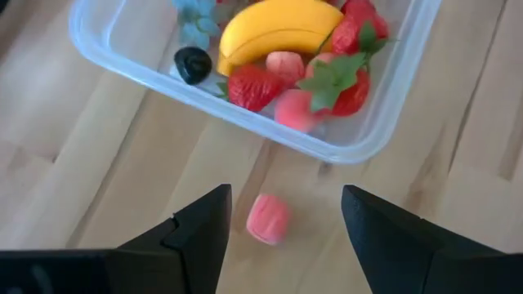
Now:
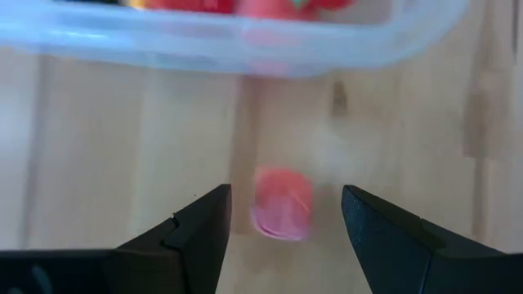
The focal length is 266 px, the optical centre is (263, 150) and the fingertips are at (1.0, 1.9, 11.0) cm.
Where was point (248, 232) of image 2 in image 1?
[242, 233]
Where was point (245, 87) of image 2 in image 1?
[267, 147]
